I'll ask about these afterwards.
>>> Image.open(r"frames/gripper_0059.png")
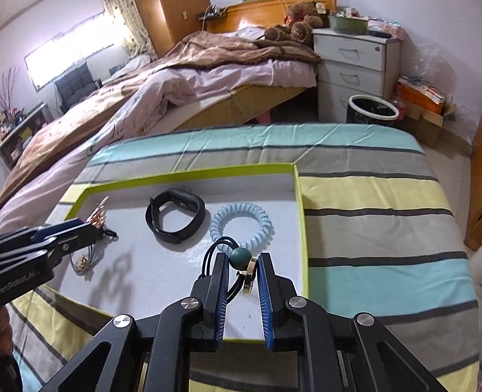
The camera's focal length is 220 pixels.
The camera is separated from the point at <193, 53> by 150.9 cm.
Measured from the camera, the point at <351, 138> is 25.9 cm away.
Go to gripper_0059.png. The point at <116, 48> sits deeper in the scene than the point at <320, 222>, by 178.1 cm.
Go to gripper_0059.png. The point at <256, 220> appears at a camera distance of 20.1 cm.
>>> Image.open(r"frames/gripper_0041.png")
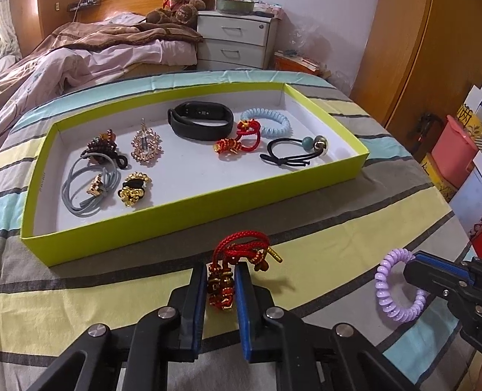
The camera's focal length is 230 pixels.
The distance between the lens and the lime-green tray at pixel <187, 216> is 13.3 cm.
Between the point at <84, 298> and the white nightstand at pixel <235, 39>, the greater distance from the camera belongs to the white nightstand at pixel <235, 39>.
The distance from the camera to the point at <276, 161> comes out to 19.7 cm.
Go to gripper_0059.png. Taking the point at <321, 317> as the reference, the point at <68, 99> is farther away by 168.8 cm.
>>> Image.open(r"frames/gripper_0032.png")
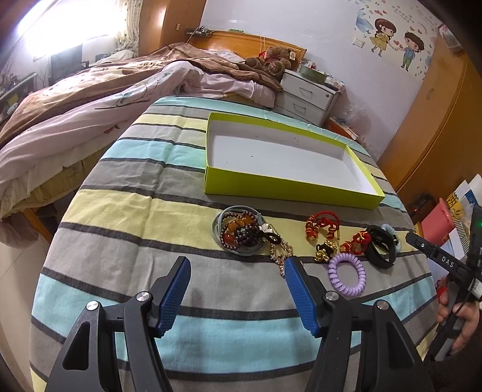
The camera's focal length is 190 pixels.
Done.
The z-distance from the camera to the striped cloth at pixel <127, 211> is 14.9 cm.
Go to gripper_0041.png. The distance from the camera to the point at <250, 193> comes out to 14.3 cm.
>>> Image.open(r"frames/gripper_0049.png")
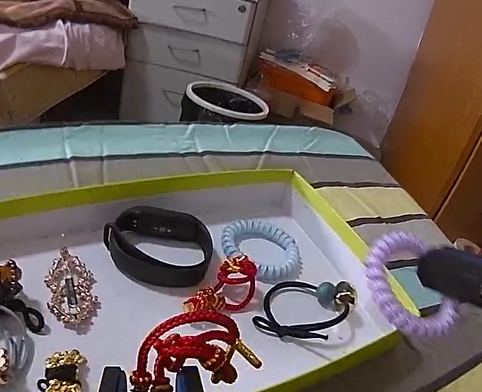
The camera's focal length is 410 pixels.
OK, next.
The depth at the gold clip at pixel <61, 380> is 15.2 cm.
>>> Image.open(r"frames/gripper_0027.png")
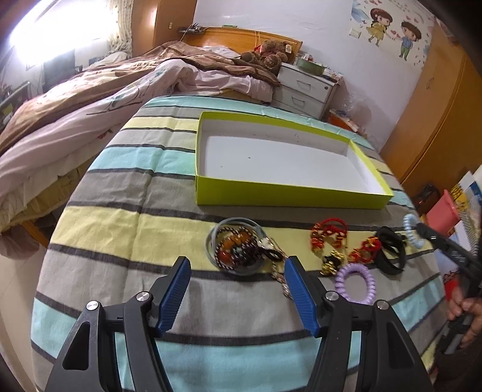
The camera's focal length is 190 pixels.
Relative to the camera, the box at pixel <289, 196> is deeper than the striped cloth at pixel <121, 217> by 3.5 cm.
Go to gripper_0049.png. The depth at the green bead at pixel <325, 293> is 24.9 cm.
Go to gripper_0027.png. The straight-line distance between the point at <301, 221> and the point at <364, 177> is 18.9 cm.
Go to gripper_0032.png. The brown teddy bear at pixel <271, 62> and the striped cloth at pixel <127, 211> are 149.5 cm apart.
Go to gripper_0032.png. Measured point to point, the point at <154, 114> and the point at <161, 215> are 23.6 cm apart.
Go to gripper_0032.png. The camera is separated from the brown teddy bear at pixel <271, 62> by 105.9 cm.
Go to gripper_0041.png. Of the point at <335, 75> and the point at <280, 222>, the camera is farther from the point at <335, 75>.
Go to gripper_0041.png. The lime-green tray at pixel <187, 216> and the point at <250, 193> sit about 4.2 cm from each other.
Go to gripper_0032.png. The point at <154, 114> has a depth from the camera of 28.4 cm.
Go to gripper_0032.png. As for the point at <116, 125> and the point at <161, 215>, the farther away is the point at <116, 125>.
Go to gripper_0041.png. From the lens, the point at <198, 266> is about 11.2 cm away.
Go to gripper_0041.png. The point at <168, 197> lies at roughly 15.9 cm from the camera.
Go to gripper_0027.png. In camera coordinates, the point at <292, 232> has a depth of 17.3 cm.
